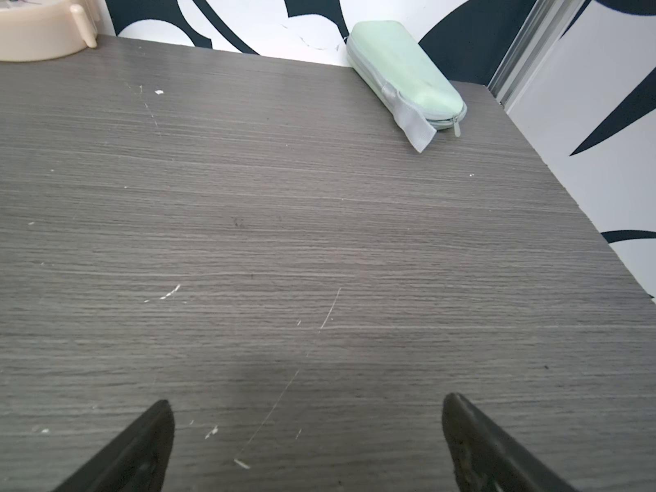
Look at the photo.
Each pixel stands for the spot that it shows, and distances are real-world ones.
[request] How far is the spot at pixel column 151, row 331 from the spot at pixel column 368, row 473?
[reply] Roughly 12.3 centimeters
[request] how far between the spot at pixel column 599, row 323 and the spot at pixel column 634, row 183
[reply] Roughly 16.9 centimeters
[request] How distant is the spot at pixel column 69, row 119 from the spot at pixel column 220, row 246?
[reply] Roughly 18.4 centimeters
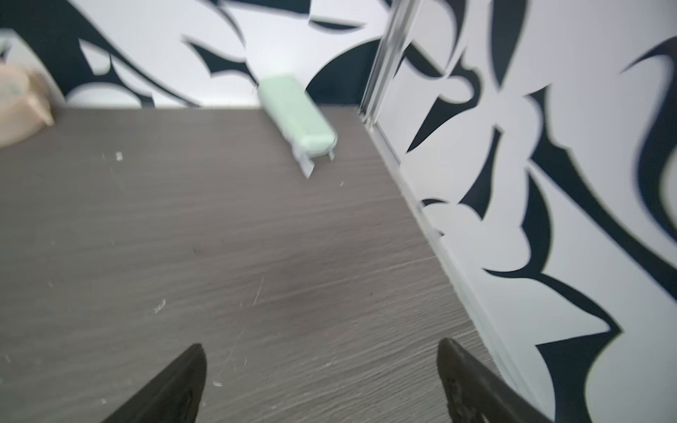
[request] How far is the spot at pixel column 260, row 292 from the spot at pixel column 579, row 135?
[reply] Roughly 34.1 centimeters
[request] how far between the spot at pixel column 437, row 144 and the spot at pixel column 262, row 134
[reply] Roughly 28.4 centimeters
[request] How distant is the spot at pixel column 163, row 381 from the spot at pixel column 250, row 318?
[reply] Roughly 17.1 centimeters
